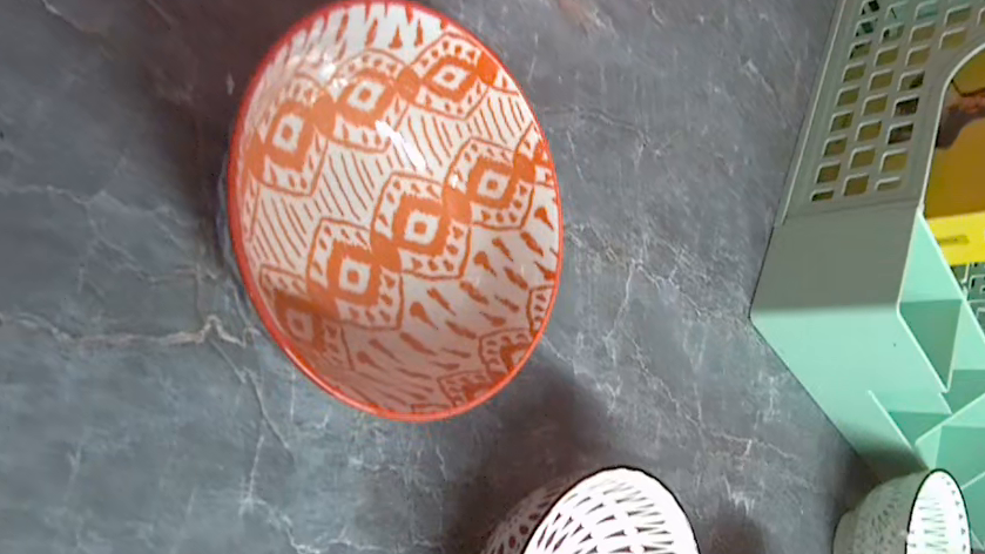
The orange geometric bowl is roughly 0.11 m across.
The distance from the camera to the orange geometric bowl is 0.28 m.
